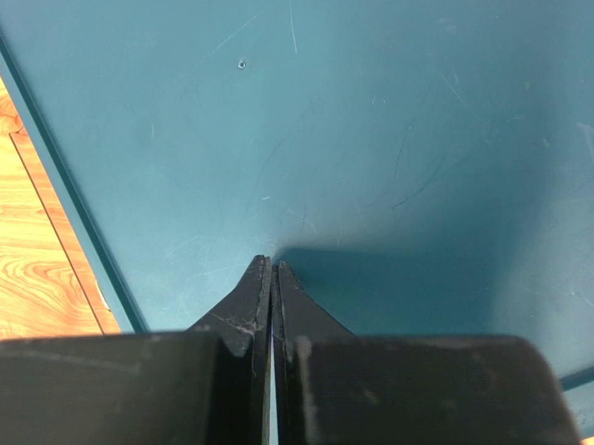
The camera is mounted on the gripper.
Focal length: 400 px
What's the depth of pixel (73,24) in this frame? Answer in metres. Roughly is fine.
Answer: 0.18 m
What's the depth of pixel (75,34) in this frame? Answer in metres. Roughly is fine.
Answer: 0.18 m
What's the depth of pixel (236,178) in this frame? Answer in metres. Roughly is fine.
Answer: 0.16 m
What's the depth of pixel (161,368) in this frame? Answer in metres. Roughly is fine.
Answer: 0.03 m
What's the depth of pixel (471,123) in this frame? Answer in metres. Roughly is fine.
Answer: 0.12 m
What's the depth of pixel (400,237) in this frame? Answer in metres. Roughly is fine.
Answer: 0.13 m
